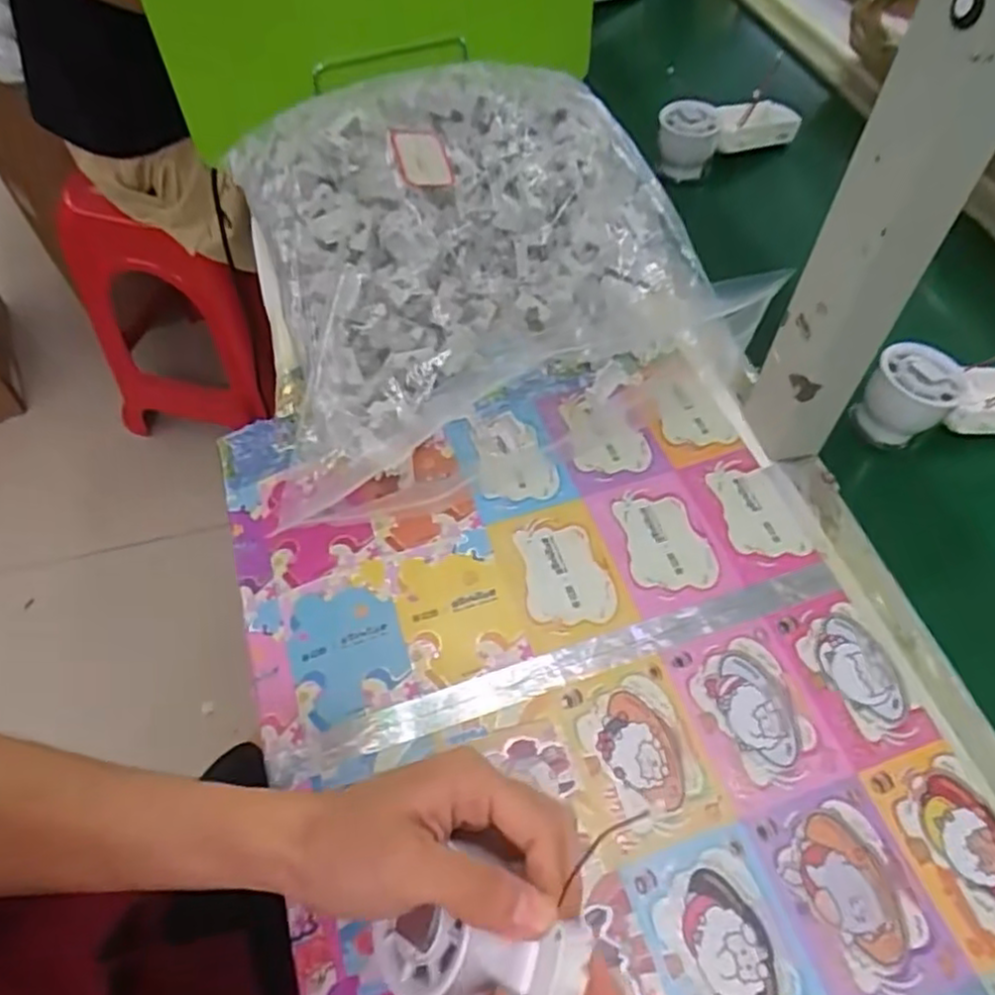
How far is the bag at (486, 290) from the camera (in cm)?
51.5
